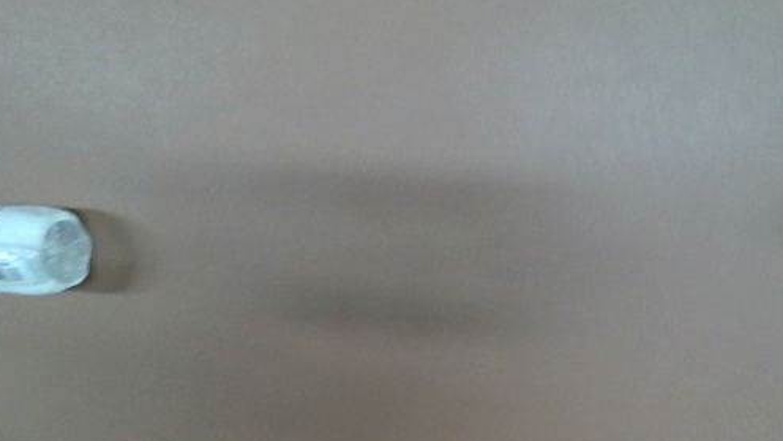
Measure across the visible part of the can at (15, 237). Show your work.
Actual size ≈ 7.1 cm
Opposite edges: (14, 293), (16, 206)
Size in pixels = sqrt((16 - 14)^2 + (293 - 206)^2) = 87 px
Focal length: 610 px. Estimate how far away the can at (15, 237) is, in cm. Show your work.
Distance = focal length * actual size / size in pixels = 610 * 7.1 / 87 = 49.8 cm
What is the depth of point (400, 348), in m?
0.518
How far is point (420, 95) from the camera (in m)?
0.461
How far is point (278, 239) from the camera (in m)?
0.509
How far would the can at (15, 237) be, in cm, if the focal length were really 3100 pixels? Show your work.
Distance = focal length * actual size / size in pixels = 3100 * 7.1 / 87 = 253.0 cm
